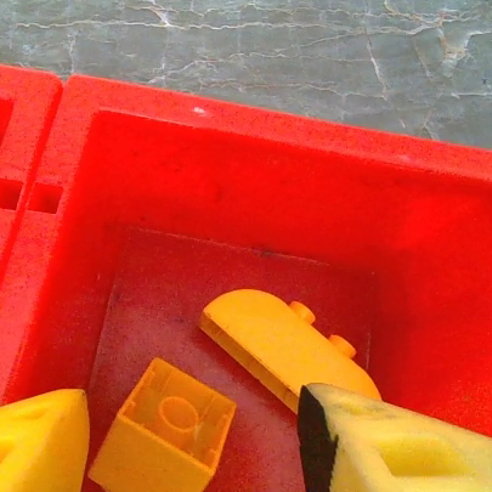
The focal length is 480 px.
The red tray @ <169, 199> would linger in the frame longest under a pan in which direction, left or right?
left

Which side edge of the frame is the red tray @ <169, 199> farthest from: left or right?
right

